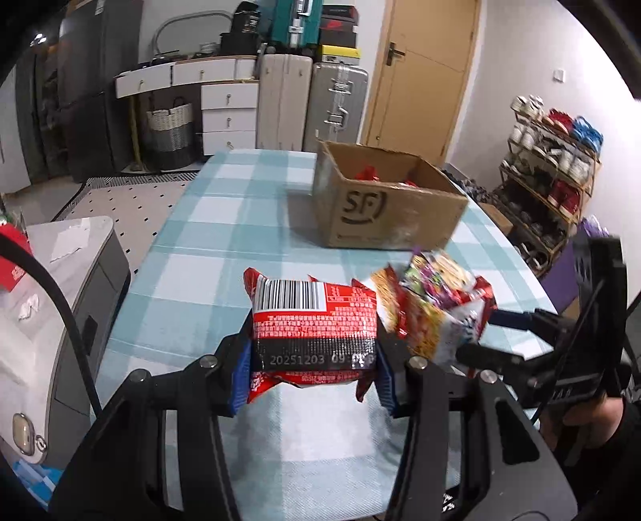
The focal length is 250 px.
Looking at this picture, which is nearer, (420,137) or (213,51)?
(213,51)

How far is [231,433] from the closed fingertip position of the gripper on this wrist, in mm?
151

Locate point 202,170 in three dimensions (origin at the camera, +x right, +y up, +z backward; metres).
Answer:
(-0.268, 0.195, -0.524)

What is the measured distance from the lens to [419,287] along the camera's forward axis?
0.275 m

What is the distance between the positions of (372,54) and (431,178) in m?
1.984

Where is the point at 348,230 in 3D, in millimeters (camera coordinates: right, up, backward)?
(50, 31, -356)

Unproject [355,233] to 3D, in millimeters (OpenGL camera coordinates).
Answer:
(62, 27, -361)

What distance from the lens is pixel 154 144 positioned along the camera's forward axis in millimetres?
1469

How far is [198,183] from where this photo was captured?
18.56 inches

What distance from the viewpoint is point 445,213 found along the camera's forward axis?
1.130ft

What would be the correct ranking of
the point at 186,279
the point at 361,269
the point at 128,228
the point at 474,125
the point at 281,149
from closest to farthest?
the point at 186,279 → the point at 361,269 → the point at 128,228 → the point at 281,149 → the point at 474,125

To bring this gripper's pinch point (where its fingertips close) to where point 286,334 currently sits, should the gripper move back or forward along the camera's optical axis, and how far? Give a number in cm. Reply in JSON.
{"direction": "back", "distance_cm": 3.3}

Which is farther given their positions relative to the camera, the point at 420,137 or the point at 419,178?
the point at 420,137

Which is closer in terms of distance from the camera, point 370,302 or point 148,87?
point 370,302

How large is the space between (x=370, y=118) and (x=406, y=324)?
2.269 metres

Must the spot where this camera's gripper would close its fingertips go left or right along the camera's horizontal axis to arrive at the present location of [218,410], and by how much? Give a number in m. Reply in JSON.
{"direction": "left", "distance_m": 0.031}

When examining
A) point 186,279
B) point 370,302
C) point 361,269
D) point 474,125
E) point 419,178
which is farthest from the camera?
point 474,125

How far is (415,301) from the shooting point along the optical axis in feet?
0.761

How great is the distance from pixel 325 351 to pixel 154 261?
1.008 ft

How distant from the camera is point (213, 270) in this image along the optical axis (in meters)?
0.305

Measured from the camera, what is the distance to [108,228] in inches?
18.37

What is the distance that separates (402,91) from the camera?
1.838 meters

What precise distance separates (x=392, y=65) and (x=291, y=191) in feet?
6.827

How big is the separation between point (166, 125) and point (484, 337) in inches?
77.39

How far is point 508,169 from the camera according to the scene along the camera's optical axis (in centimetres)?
132.8

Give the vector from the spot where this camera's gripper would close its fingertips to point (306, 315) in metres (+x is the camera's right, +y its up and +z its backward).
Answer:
(-0.003, 0.008, 0.030)
